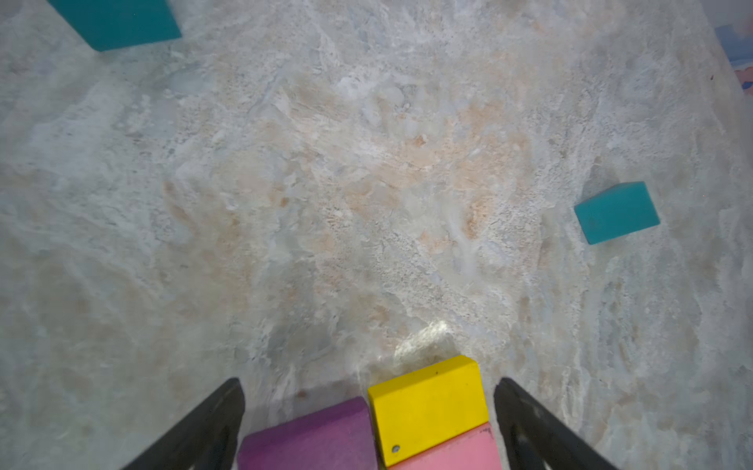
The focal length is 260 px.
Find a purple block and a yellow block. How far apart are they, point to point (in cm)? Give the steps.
Purple block: at (328, 439), depth ≈ 12.0 cm
Yellow block: at (430, 405), depth ≈ 13.3 cm
Offset across the image ≈ 5.0 cm
Depth offset = 13.3 - 12.0 = 1.3 cm
Straight-line distance = √(offset across the image² + depth offset²) = √(5.0² + 1.3²) = 5.2 cm
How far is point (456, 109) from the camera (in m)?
0.182
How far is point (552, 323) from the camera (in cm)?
17.8
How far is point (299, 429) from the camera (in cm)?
12.0
